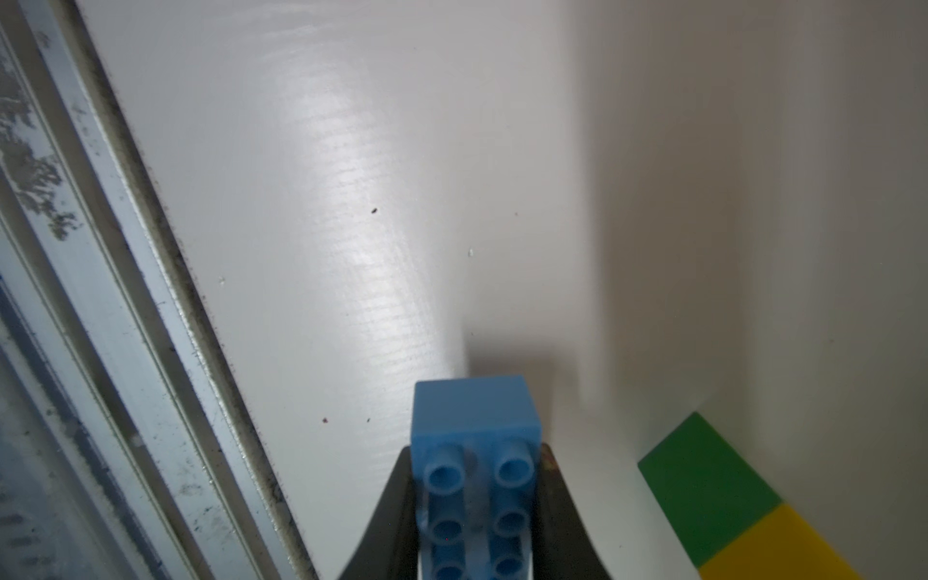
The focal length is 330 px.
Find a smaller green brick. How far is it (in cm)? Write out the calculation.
Position in the image: (713, 496)
Edges: (665, 514), (739, 456)
Size in the image = √((739 - 665)² + (514 - 456)²) = 94 px
Real size ≈ 3.0 cm
Distance = focal length · real size / size in the image = 330 · 3.0 / 94 = 10.5 cm
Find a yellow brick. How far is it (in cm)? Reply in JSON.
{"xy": [781, 550], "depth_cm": 8.5}
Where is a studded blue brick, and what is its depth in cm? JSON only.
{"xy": [475, 445], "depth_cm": 8.1}
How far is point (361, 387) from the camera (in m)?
0.123
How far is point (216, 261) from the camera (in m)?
0.111
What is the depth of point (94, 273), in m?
0.112
